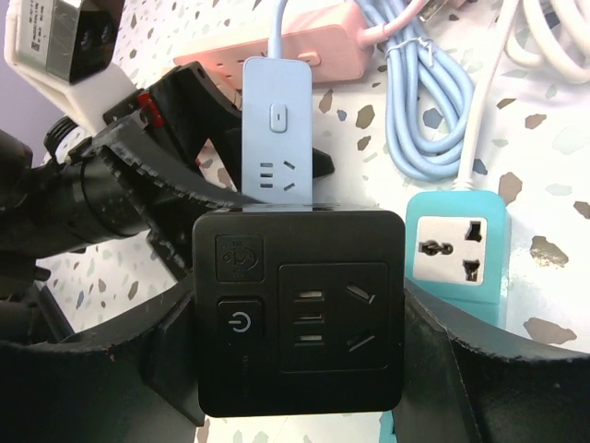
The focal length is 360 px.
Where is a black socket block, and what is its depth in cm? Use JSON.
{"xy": [300, 286], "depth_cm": 10.2}
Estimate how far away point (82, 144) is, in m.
0.21
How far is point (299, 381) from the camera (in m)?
0.10
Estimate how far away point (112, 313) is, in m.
0.38
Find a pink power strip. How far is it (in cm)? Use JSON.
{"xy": [320, 37], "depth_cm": 24.3}
